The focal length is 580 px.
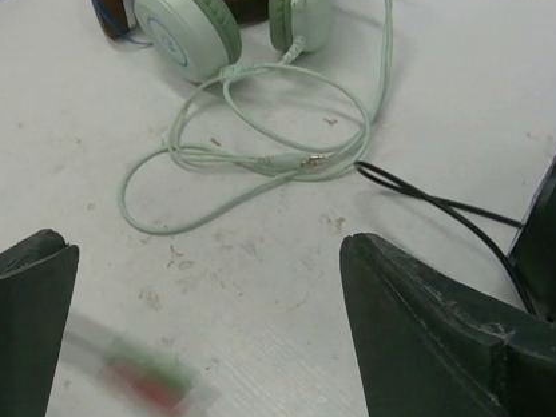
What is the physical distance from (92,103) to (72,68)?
64 millimetres

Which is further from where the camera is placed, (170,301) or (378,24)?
(378,24)

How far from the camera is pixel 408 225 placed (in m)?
0.396

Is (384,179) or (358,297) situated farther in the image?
(384,179)

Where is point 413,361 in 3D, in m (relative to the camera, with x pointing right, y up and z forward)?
(0.023, -0.026, 0.105)

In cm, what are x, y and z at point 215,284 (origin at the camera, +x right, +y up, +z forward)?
(-4.2, -5.0, 39.0)

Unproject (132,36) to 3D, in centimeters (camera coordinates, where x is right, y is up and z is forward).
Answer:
(-14.6, 17.3, 56.4)

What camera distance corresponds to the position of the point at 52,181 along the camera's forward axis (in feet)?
1.525

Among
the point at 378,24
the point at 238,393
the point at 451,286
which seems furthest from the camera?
the point at 378,24

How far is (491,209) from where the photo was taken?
395 mm

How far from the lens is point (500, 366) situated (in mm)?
75

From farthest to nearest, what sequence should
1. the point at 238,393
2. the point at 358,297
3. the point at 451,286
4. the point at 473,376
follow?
the point at 238,393, the point at 358,297, the point at 451,286, the point at 473,376

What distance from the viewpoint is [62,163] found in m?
0.476

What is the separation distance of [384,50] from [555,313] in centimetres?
24.0

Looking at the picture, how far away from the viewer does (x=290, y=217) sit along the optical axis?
41.3 cm

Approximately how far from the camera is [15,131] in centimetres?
50.8

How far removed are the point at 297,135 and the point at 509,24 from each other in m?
0.206

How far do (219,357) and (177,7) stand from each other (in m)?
0.258

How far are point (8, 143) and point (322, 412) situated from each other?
14.15 inches

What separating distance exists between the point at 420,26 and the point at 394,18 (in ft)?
0.083

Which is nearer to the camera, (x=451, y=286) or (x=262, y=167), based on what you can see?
(x=451, y=286)

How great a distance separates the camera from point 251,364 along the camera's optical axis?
13.96 inches

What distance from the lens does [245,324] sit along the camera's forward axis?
0.370m
